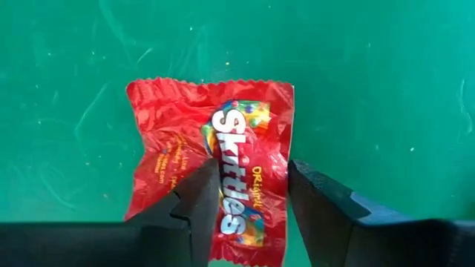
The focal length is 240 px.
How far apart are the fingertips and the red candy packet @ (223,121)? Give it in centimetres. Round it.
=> 3
